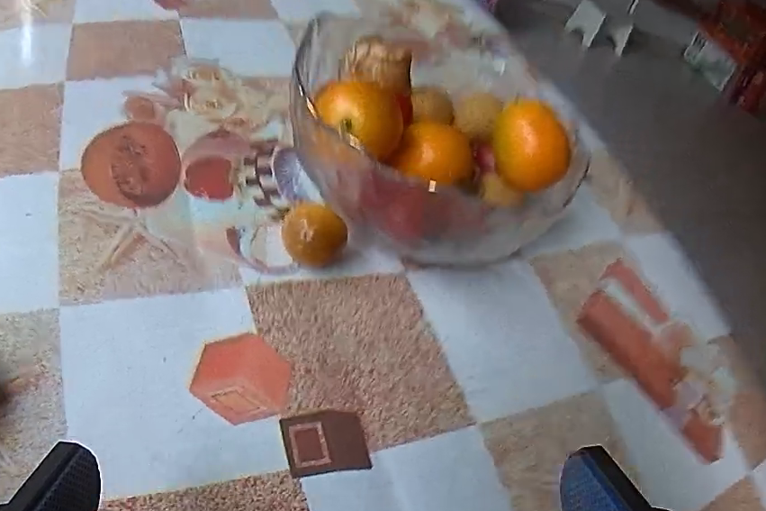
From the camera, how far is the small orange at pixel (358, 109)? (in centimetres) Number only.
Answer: 18.5
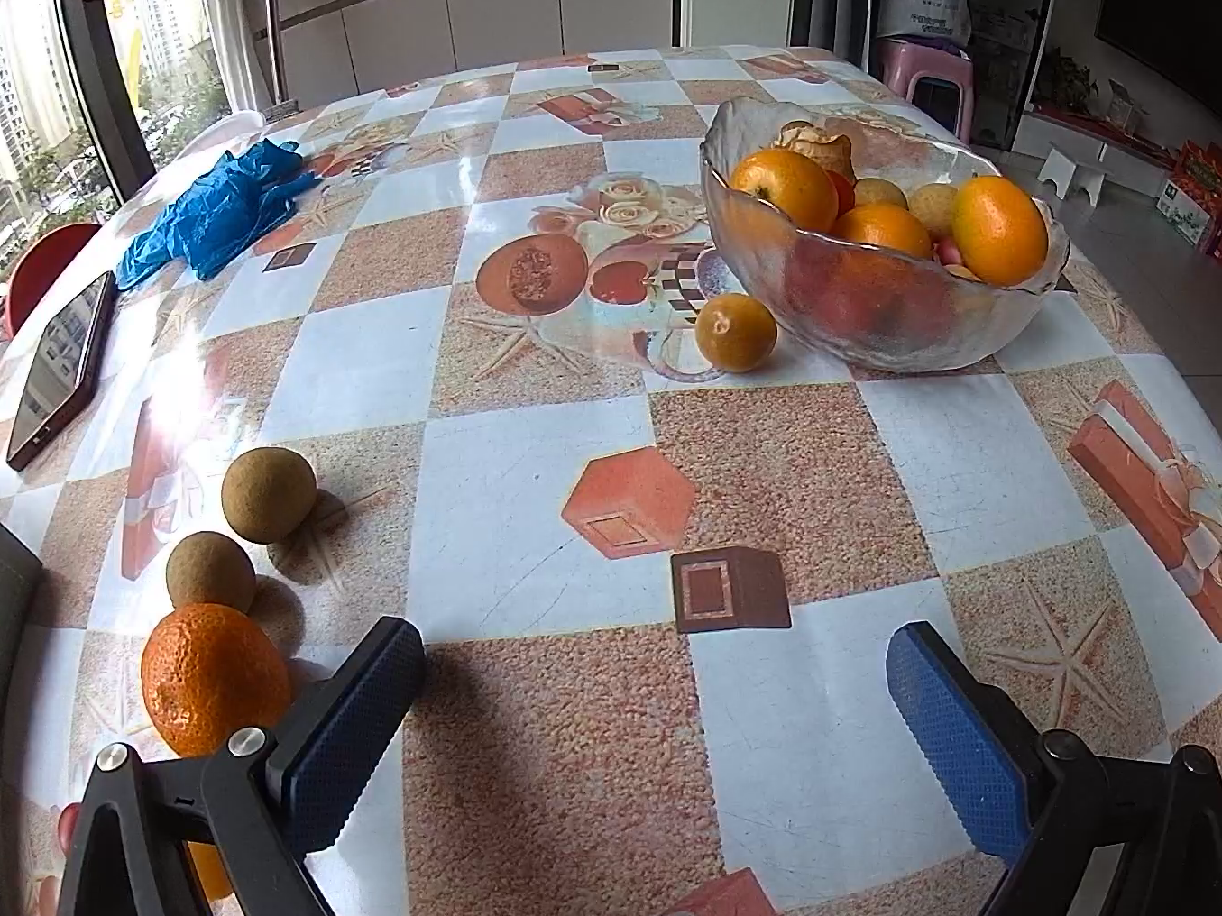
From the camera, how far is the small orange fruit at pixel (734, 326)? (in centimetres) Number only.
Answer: 14.7
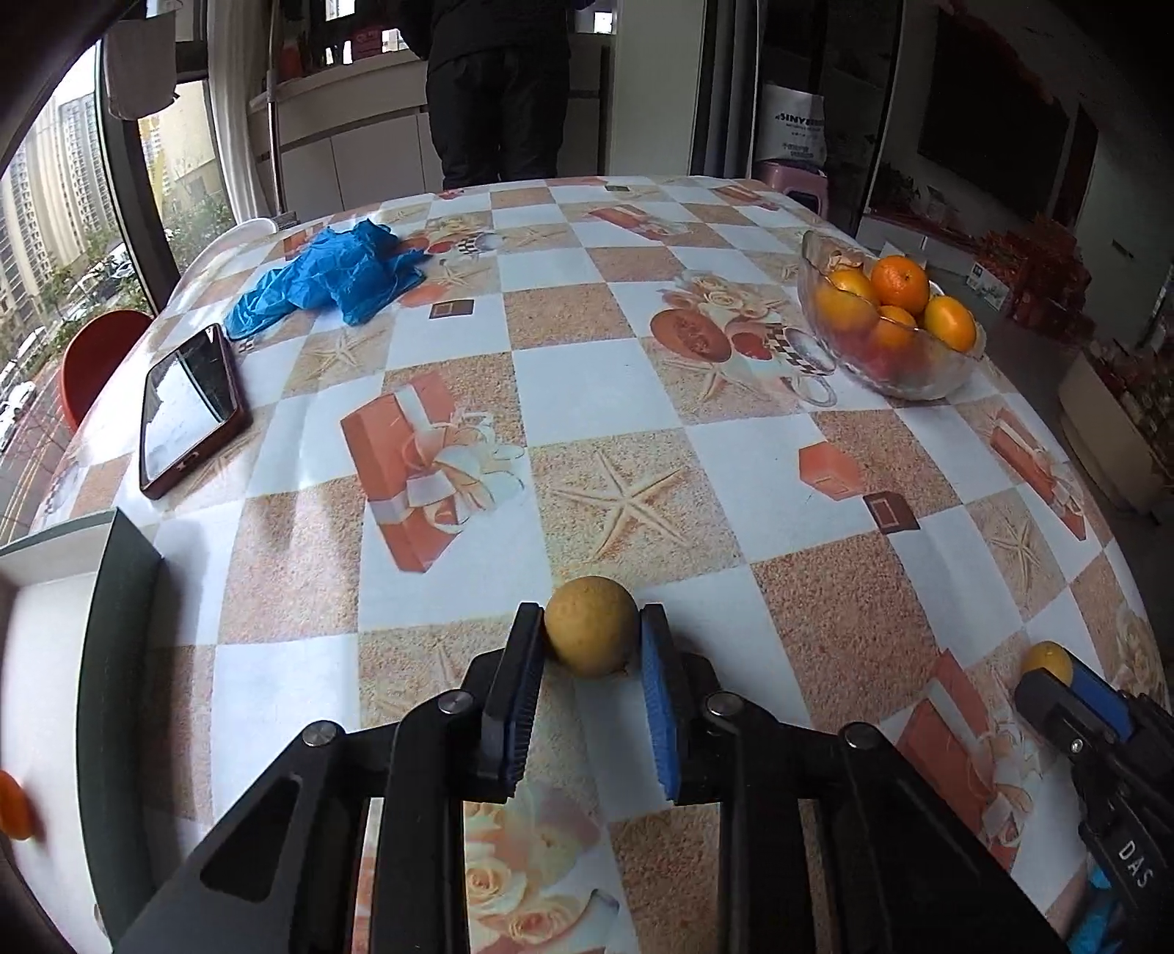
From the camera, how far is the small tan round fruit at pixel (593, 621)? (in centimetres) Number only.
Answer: 10.8
